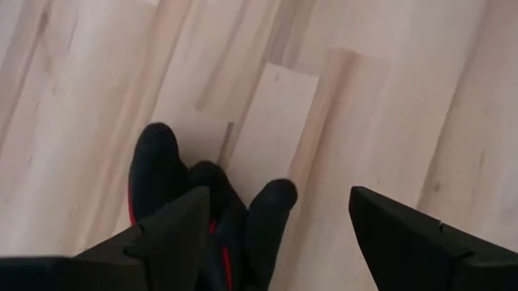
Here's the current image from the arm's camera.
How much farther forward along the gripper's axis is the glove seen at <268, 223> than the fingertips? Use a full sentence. Depth-wise, along the approach, the glove seen at <268, 223> lies in front of the fingers by 1.8 in.
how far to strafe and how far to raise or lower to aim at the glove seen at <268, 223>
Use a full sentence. Centering the claw on the glove seen at <268, 223> means moving it 0.1 in to the left and 1.6 in down.
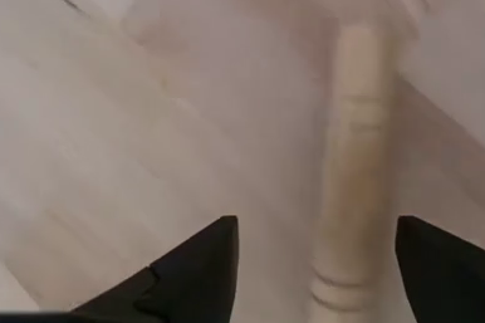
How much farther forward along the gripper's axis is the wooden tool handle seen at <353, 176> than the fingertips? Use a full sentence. Depth-wise, along the approach, the wooden tool handle seen at <353, 176> lies in front of the fingers by 0.8 in.
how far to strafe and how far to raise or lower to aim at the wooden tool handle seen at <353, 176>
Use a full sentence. Centering the claw on the wooden tool handle seen at <353, 176> means moving it 0.5 in to the right and 0.4 in up.
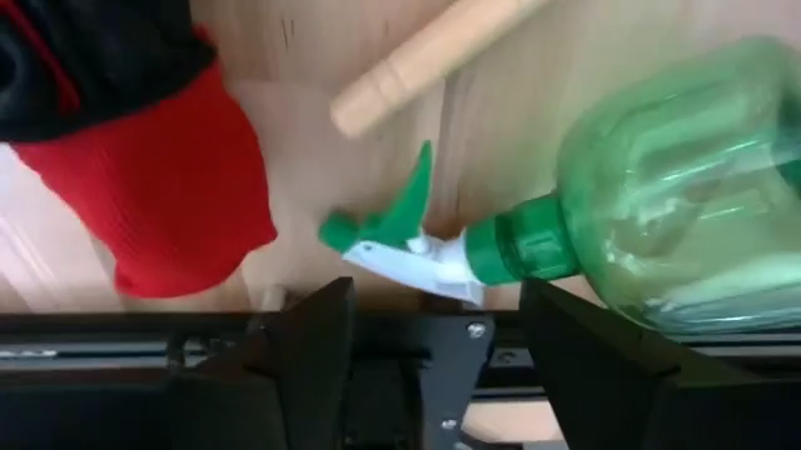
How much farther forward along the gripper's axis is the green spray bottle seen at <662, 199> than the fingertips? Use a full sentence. Depth-wise, along the approach, the green spray bottle seen at <662, 199> lies in front of the fingers by 0.6 in.
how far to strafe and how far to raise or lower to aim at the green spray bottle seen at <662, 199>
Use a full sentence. Centering the claw on the green spray bottle seen at <662, 199> means moving it 2.5 in to the right and 0.9 in up.
